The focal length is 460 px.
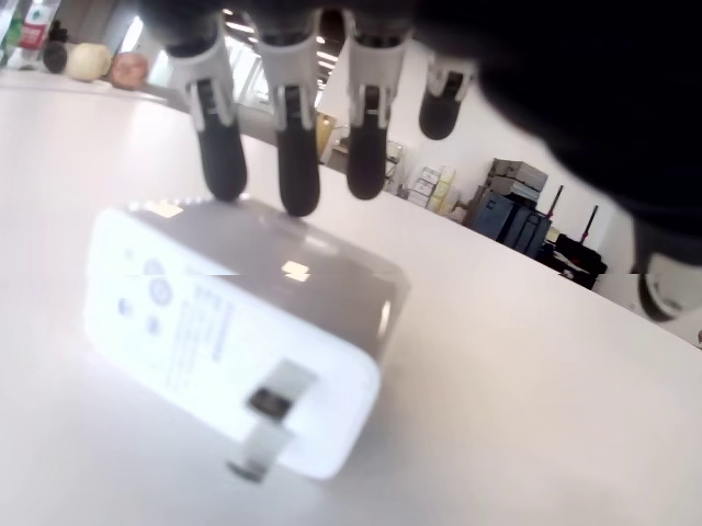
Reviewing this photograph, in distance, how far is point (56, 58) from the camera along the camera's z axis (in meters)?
0.564

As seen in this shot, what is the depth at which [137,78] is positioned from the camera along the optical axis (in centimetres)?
65.7

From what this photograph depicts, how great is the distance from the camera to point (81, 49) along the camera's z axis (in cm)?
55.9

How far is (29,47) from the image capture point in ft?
1.857

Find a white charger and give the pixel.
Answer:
(229, 328)
